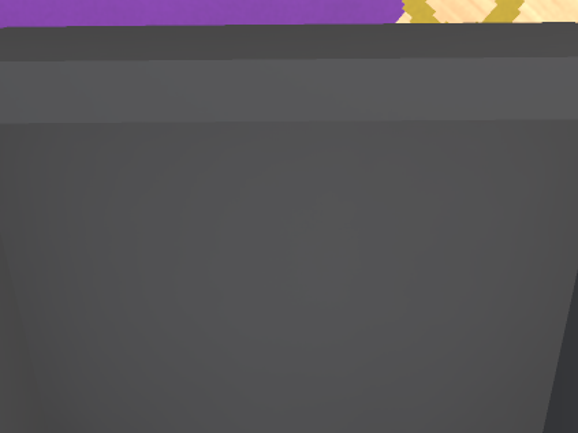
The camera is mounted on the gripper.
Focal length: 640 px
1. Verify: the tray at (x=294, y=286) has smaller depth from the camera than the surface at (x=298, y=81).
no
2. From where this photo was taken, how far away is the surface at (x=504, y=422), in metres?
0.119 metres
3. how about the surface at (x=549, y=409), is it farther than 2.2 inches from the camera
yes
